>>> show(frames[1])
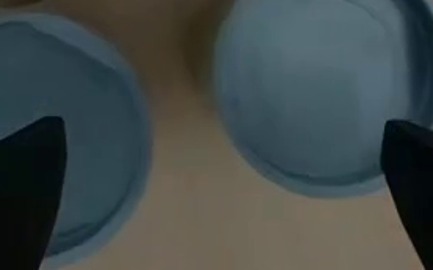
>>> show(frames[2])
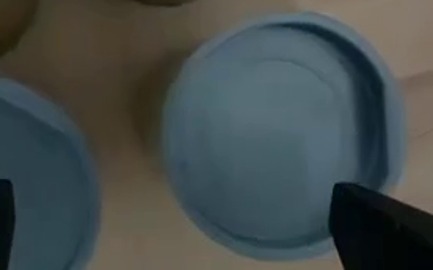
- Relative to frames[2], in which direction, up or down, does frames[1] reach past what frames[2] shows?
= down
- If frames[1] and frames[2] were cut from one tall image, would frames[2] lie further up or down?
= up
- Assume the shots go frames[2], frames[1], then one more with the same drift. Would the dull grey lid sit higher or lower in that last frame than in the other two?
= higher
